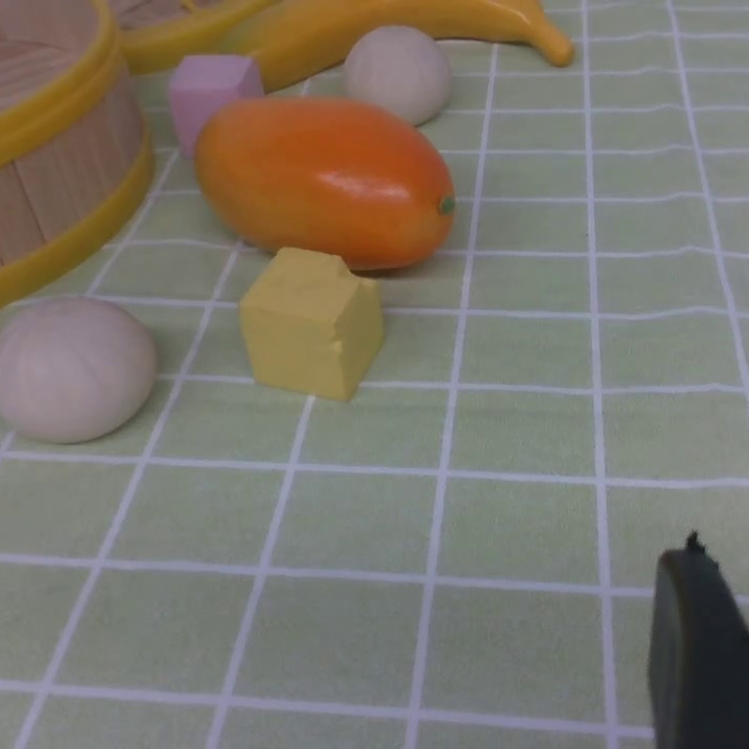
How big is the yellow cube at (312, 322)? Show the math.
Physical size ≈ 5.2 cm
Edges: (240, 308), (382, 337)
Size in pixels = √((382 - 240)² + (337 - 308)²) = 145 px
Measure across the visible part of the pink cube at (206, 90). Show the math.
Physical size ≈ 4.3 cm
Edges: (173, 120), (245, 57)
Size in pixels = √((245 - 173)² + (120 - 57)²) = 96 px
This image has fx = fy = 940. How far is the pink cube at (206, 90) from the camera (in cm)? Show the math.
Distance = focal length · physical size / size in pixels = 940 · 4.3 / 96 = 42.1 cm
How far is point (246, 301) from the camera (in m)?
0.31
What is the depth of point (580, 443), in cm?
29.8
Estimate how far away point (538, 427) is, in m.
0.30
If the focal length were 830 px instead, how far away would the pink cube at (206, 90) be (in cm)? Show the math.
Distance = focal length · physical size / size in pixels = 830 · 4.3 / 96 = 37.2 cm
